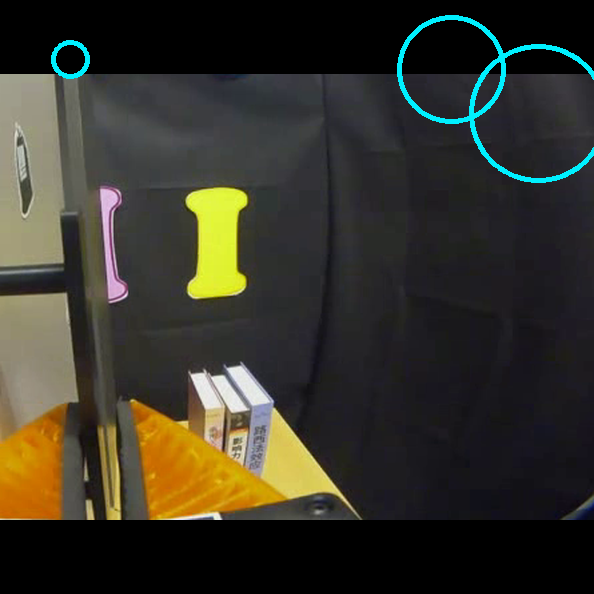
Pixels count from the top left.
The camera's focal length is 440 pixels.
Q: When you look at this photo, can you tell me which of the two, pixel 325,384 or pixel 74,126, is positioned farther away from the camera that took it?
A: pixel 325,384
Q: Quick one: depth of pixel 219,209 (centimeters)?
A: 92.4 cm
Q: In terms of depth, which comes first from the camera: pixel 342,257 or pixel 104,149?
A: pixel 104,149
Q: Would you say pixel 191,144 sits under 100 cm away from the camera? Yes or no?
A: yes
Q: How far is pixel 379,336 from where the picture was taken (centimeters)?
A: 99.3 cm
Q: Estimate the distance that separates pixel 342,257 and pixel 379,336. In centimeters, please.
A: 23.3 cm
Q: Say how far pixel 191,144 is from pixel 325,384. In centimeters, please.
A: 76.3 cm
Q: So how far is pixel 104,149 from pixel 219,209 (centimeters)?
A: 29.7 cm
